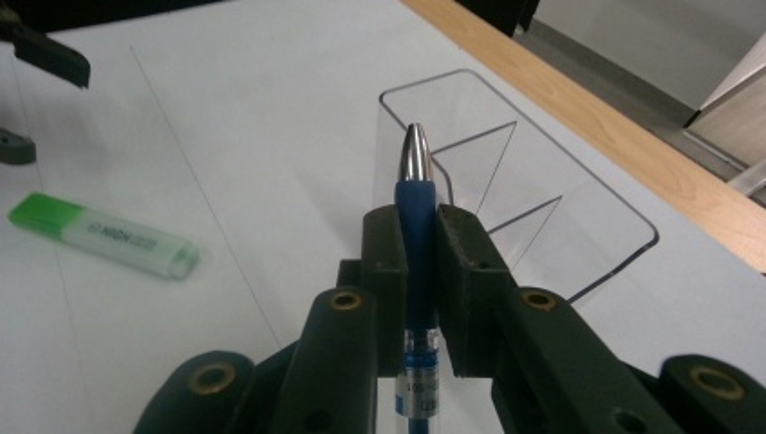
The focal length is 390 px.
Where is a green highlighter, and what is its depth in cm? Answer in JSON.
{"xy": [112, 237], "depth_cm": 23.6}
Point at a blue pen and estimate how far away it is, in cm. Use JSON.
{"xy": [416, 188], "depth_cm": 9.4}
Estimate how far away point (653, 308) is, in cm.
24.8
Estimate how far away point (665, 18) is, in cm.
130.7
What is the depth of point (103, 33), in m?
0.39
